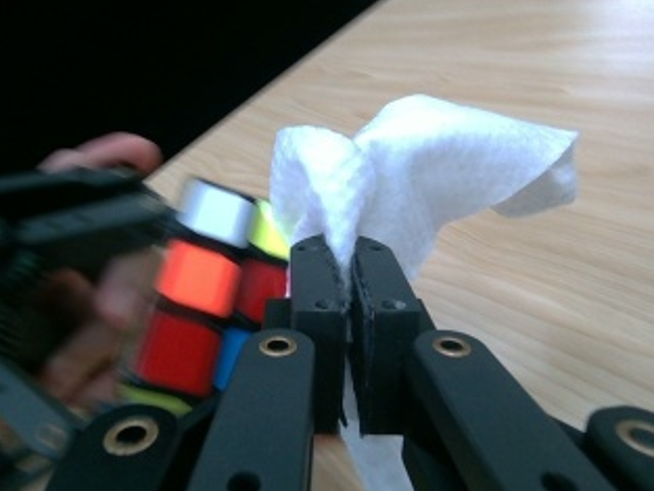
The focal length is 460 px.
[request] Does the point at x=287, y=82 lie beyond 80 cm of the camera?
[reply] No
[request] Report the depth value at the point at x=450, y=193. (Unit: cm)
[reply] Around 12.4 cm.
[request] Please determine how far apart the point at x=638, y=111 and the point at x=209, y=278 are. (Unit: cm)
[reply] About 27.1 cm.
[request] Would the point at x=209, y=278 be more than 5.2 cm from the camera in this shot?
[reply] Yes
